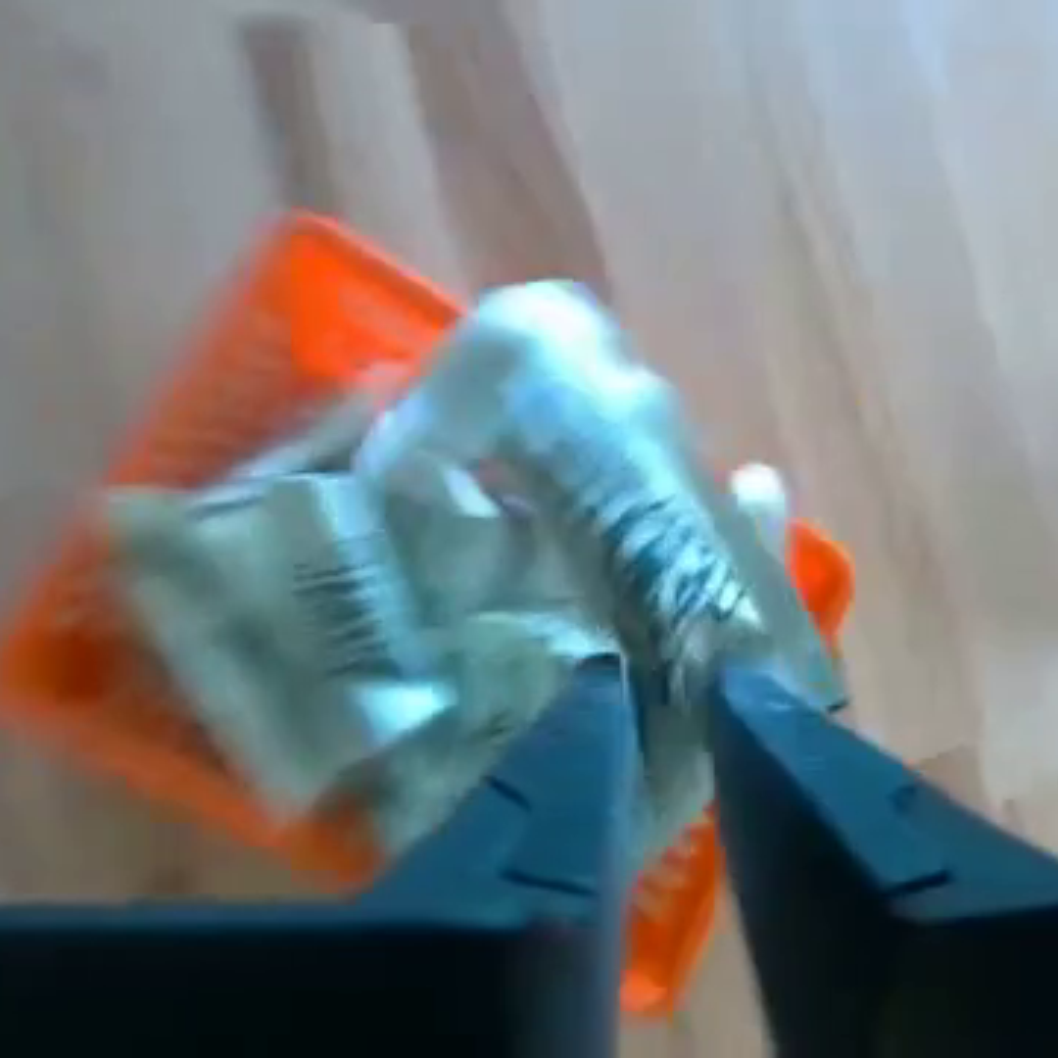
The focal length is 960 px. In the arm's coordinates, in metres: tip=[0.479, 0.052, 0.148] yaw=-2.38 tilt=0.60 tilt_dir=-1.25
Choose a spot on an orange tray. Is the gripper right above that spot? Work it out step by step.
Orange tray: pixel (321, 318)
Where the gripper would land: (464, 700)
Gap right in the picture ≈ -0.042 m
Gap up in the picture ≈ 0.081 m
Picture right, in the arm's axes = (cos(yaw), sin(yaw)) = (cos(-2.38), sin(-2.38)) = (-0.724, -0.690)
Picture up, in the arm's axes = (-sin(yaw), cos(yaw)) = (0.690, -0.724)
Move = gap right × picture right + gap up × picture up = -0.042 × (-0.724, -0.690) + 0.081 × (0.690, -0.724) = (0.086, -0.030) m
New position = tip + move = (0.479, 0.052) + (0.086, -0.030) = (0.565, 0.022) m
Length of the move = √(0.086² + (-0.030)²) = 0.091 m
Lined up (within 0.02 m)? 0.091 ≥ 0.02, so no
